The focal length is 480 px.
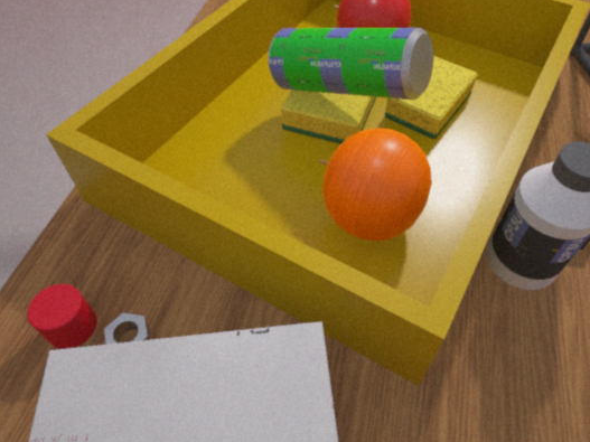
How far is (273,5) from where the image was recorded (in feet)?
1.64

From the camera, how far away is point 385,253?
0.37 metres

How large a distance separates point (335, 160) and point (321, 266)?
0.09m

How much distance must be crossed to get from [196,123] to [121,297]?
18.3cm

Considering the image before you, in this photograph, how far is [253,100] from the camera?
48.1 cm

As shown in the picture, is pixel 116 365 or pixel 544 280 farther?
pixel 544 280

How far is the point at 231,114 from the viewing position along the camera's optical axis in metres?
0.47

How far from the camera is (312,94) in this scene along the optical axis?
0.44m

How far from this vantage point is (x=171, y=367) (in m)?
0.25

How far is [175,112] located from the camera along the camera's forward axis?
0.44 meters

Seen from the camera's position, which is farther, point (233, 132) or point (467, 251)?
point (233, 132)

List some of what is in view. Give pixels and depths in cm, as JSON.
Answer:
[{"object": "sponge", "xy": [434, 101], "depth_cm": 43.5}, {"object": "bottle", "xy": [550, 217], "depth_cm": 29.2}]

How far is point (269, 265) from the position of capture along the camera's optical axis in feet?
1.00

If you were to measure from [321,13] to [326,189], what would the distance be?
325 mm

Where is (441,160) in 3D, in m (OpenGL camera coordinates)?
(0.132, 0.055, -0.427)

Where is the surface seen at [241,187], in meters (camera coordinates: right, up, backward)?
(-0.045, 0.029, -0.412)

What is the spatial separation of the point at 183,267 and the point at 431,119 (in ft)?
0.82
